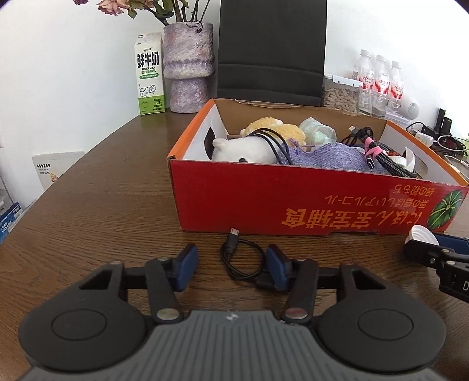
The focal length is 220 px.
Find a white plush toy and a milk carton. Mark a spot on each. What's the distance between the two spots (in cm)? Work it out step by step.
White plush toy: pixel (251, 148), depth ≈ 23.2 cm
Milk carton: pixel (149, 58), depth ≈ 46.1 cm
Offset in the image plane ≈ 39.1 cm
Depth offset = 46.1 - 23.2 = 22.9 cm
Distance = √(offset in the image plane² + depth offset²) = √(39.1² + 22.9²) = 45.3 cm
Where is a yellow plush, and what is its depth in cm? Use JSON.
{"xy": [289, 131], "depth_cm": 24.7}
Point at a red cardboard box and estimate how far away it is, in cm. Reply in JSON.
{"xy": [254, 199], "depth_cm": 16.4}
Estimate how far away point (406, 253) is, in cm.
15.3
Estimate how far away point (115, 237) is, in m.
0.19
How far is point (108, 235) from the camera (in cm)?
18.7
